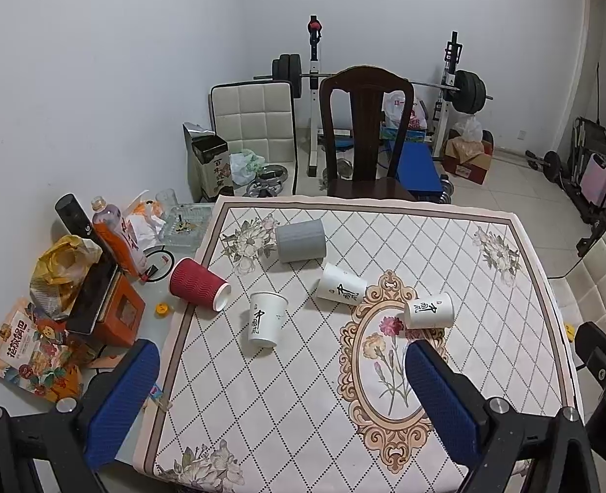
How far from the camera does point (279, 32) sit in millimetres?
1735

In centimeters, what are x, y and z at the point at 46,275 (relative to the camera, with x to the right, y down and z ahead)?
(-49.0, 5.4, 41.8)

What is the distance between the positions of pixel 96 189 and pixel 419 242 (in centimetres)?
81.6

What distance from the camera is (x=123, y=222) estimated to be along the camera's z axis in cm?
54.9

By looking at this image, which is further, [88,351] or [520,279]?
[520,279]

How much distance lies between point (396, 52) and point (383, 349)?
2145 mm

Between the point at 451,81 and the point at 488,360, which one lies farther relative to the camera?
the point at 451,81

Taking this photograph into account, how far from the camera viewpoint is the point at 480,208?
77.6 cm

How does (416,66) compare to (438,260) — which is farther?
(416,66)

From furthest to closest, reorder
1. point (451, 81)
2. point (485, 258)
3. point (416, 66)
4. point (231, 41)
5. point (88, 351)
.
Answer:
point (416, 66) → point (451, 81) → point (231, 41) → point (485, 258) → point (88, 351)

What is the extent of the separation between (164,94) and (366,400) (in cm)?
108.7

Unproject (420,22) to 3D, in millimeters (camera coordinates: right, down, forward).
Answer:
(887, -1614, 1595)

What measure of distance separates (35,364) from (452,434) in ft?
2.041

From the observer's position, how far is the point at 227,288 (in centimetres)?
57.6

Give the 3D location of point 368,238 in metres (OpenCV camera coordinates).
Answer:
(0.156, -0.019, 0.702)

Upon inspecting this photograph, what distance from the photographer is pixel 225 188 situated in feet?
4.044

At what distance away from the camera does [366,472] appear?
0.371 metres

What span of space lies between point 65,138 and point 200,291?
47.3 centimetres

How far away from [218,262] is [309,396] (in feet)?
1.181

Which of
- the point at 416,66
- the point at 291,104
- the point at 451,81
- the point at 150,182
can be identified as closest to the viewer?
the point at 150,182

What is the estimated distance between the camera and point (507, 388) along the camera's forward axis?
17.27 inches

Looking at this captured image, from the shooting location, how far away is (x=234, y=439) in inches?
16.26

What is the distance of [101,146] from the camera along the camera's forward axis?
0.610m
